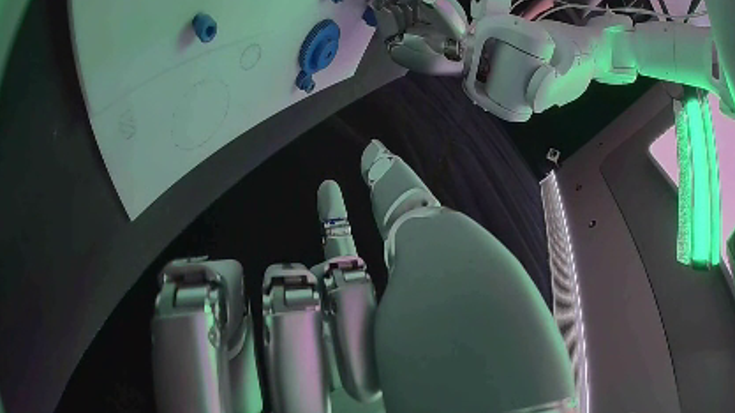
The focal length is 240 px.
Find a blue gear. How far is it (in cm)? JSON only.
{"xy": [319, 46], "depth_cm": 24.1}
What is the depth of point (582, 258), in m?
1.615
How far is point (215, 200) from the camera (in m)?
0.299
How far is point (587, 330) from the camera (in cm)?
125.6
